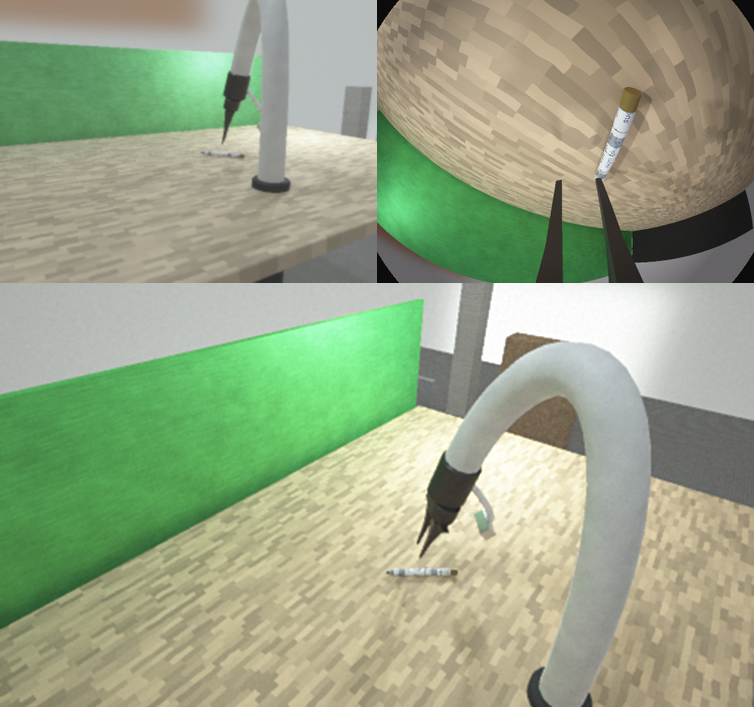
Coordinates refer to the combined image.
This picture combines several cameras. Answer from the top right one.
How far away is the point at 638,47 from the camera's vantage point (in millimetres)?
64

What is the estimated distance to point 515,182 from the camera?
10.18 inches

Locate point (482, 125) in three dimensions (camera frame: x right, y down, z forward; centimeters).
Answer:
(-10.0, -1.9, 14.1)

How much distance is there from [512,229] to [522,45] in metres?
0.589

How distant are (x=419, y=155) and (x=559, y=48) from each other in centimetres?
61.5

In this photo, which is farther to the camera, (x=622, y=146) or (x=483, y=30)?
(x=622, y=146)

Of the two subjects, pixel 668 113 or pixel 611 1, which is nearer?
pixel 611 1

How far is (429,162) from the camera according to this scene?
32.9 cm

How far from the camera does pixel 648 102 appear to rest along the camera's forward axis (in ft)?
0.303

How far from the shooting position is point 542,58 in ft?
0.262

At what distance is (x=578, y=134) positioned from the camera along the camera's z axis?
0.430 ft

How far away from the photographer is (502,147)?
167 millimetres

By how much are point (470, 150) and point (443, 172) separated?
357mm

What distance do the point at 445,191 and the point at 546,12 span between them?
57.4 centimetres

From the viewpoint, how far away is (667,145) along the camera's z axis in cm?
12.3

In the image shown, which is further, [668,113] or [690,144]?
[690,144]

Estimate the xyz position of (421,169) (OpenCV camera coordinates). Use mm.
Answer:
(-537, 106, 293)
